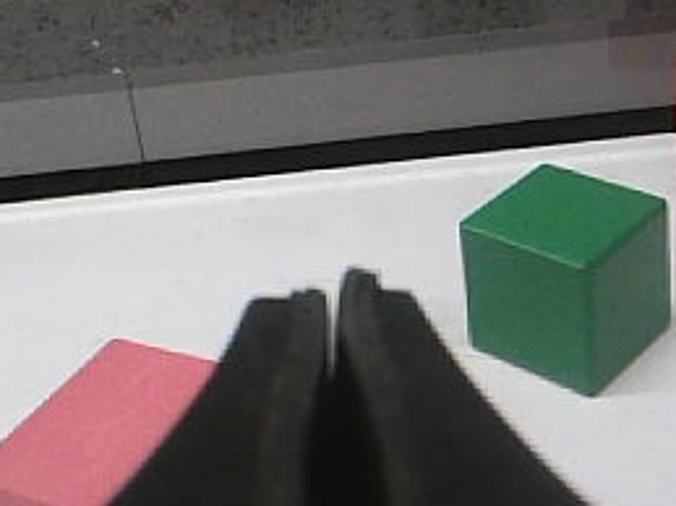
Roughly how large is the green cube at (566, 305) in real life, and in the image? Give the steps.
Physical size ~ 7.0 cm
Endpoints: (561, 170), (569, 386)
Size in pixels = sqrt((569 - 561)**2 + (386 - 170)**2) = 216 px
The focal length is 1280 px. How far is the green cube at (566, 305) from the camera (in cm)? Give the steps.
Distance from the camera = focal length * physical size / size in pixels = 1280 * 7.0 / 216 = 41.5 cm
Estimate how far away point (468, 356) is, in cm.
42.8
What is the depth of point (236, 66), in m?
0.537
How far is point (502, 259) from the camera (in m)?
0.405
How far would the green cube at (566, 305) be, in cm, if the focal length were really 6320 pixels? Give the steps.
Distance from the camera = focal length * physical size / size in pixels = 6320 * 7.0 / 216 = 204.8 cm
